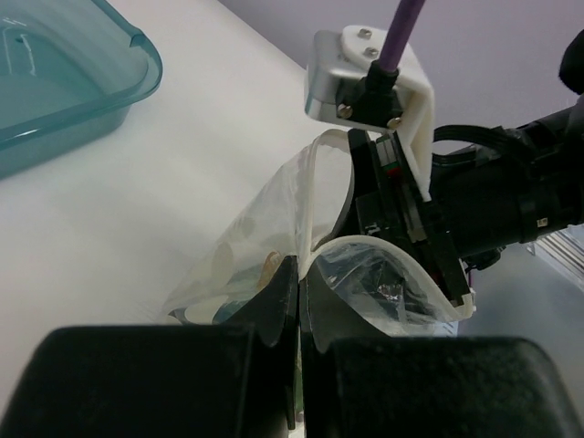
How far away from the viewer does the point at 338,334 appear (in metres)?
0.07

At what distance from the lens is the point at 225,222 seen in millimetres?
418

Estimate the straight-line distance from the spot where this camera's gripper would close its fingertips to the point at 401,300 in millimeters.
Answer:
85

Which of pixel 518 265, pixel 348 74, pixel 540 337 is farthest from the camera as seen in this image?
pixel 518 265

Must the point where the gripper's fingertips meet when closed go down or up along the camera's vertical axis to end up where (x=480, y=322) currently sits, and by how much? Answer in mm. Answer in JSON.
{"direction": "down", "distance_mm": 139}

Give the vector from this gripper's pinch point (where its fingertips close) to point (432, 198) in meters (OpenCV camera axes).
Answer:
(0.064, -0.029, 0.020)

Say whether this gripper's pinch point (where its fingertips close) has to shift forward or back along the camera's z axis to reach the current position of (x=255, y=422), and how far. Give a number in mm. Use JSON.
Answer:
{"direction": "back", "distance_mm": 105}

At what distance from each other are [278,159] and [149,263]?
25.0 cm

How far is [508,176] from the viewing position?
174 millimetres

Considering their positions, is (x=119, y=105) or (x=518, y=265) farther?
(x=518, y=265)

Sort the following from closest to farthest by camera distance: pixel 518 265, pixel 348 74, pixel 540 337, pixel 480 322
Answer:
pixel 348 74 < pixel 480 322 < pixel 540 337 < pixel 518 265

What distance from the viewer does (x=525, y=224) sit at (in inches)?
6.80

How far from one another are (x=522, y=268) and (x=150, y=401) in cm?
80.4

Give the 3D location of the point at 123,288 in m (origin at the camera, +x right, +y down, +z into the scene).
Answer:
(-0.159, 0.063, 0.325)

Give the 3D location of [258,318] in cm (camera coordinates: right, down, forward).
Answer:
(-0.9, 2.3, 8.4)

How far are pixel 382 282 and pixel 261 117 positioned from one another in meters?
0.42

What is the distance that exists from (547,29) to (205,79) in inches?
21.40

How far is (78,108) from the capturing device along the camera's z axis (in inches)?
12.22

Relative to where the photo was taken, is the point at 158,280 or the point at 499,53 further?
the point at 499,53

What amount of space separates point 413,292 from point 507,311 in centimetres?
50.3

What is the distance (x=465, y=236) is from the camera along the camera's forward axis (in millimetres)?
180

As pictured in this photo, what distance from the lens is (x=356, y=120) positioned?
142 millimetres

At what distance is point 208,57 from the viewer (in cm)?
57.6

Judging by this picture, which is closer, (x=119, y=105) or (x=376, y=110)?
(x=376, y=110)

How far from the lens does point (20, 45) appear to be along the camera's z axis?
41.3cm

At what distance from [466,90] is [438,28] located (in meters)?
0.12

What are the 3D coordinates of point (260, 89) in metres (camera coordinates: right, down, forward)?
(-0.061, -0.218, 0.597)
